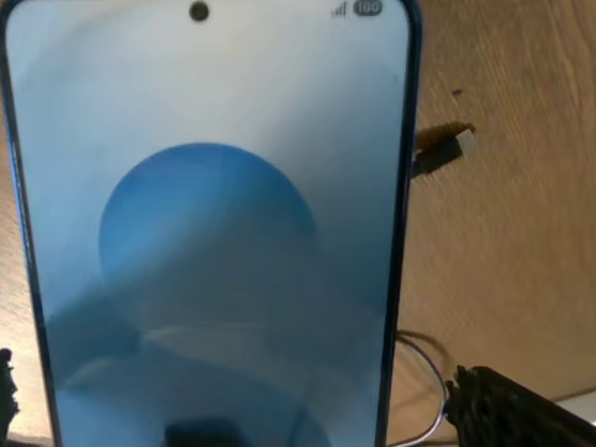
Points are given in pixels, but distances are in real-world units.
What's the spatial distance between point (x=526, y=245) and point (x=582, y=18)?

around 13 cm

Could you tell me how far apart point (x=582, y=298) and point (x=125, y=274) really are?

around 33 cm

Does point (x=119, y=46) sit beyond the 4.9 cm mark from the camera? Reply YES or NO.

YES

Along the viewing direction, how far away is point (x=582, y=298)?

around 33 cm

